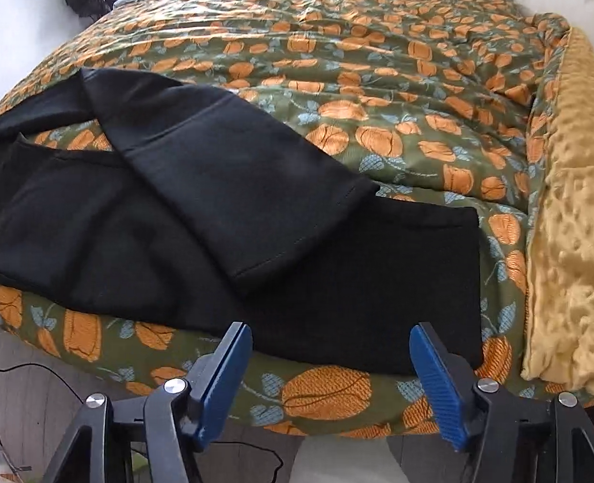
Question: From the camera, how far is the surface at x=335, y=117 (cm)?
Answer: Somewhere near 29.0 cm.

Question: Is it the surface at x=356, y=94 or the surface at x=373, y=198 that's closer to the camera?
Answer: The surface at x=373, y=198, it seems.

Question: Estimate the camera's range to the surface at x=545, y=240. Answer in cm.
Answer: About 18.2 cm from the camera.

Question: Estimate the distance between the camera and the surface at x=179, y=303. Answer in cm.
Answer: I'd say 17.6 cm.

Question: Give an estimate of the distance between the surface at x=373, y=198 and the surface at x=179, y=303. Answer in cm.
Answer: Close to 15.8 cm.

